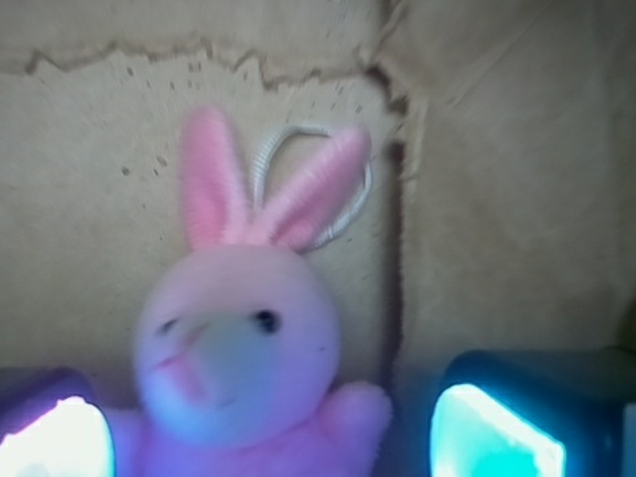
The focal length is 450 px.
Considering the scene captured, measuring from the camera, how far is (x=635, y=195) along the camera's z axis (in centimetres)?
11.0

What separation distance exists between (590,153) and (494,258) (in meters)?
0.038

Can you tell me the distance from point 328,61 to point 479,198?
0.046 metres

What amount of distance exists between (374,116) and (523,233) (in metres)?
0.043

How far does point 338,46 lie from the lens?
4.04 inches

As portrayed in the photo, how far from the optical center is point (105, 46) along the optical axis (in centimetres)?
9.2

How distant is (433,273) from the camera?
94mm

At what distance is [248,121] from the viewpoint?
98 mm

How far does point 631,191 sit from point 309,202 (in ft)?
0.256

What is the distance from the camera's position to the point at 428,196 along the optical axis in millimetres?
96

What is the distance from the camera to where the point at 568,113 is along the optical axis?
110mm

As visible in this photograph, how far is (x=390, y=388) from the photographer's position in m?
0.098

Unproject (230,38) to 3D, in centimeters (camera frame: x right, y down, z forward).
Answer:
(-1.9, -4.5, 9.8)

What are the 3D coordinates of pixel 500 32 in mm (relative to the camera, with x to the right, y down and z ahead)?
(43, -48, 107)

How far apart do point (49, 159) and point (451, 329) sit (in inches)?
3.67

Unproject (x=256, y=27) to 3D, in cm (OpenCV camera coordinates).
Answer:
(-1.4, -4.8, 9.9)

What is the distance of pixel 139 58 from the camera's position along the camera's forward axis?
0.094m

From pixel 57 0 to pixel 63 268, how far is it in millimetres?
60
